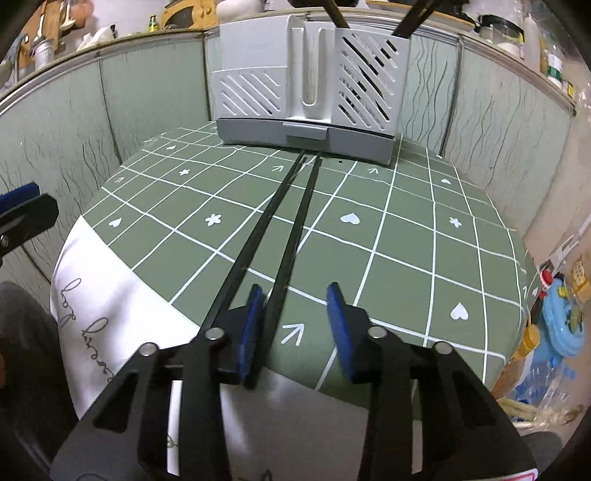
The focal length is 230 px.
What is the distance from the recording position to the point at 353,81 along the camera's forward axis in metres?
0.20

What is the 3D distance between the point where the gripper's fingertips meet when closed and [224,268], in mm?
50

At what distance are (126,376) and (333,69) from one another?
0.963 ft

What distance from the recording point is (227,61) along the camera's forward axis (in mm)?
232

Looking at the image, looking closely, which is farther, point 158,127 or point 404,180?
point 158,127

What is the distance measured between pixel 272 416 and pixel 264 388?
1.5 centimetres

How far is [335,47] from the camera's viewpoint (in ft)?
0.58

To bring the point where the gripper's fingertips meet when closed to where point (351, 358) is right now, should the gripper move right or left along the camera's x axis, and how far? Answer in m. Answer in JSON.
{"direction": "right", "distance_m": 0.019}

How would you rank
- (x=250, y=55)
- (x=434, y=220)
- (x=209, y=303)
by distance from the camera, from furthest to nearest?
(x=250, y=55) > (x=434, y=220) > (x=209, y=303)

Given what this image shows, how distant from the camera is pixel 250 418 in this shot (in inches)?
3.08

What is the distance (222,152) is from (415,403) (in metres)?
0.31

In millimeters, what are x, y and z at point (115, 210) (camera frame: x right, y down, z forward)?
(-192, -28, 188)

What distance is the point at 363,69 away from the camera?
187 millimetres

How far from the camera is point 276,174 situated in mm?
228

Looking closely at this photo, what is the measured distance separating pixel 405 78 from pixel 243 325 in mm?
267

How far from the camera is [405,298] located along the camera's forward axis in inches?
4.92

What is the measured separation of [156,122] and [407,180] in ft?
2.70

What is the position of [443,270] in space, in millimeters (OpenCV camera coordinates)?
(111, 25, 139)

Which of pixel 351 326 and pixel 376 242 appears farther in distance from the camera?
pixel 376 242

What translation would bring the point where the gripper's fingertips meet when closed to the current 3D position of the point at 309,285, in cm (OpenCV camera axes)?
(0.9, -0.7, 0.4)

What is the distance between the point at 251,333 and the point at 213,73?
30.1cm

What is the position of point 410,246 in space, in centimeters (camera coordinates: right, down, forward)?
(8.9, 0.8, 15.6)

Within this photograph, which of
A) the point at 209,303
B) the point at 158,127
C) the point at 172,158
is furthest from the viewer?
the point at 158,127

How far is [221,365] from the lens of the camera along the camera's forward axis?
2.50 inches

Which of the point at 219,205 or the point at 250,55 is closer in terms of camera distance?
the point at 219,205

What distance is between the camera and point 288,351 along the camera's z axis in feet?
0.34

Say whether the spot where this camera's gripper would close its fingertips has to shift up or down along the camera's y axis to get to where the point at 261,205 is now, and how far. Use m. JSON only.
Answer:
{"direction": "up", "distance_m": 0.062}
